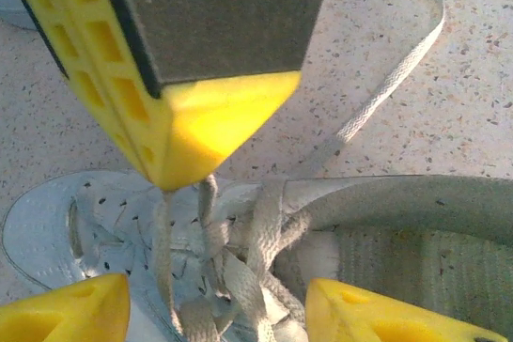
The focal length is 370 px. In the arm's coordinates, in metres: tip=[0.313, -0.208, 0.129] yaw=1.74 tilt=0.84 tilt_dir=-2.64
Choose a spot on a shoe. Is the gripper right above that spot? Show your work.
Shoe: pixel (234, 254)
Where the gripper would land: (228, 297)
Offset right in the image ≈ -0.001 m
Offset up in the image ≈ 0.012 m
Image right, in the arm's axes = (cos(yaw), sin(yaw)) = (cos(1.74), sin(1.74)) = (-0.168, 0.986)
Image up, in the arm's axes = (-sin(yaw), cos(yaw)) = (-0.986, -0.168)
Move = offset right × image right + offset up × image up = -0.001 × (-0.168, 0.986) + 0.012 × (-0.986, -0.168) = (-0.012, -0.003) m
Target = tip + move = (0.313, -0.208) + (-0.012, -0.003) = (0.301, -0.211) m
Length of the move = √((-0.012)² + (-0.003)²) = 0.012 m
Lined up (within 0.02 m)? 0.012 < 0.02, so yes
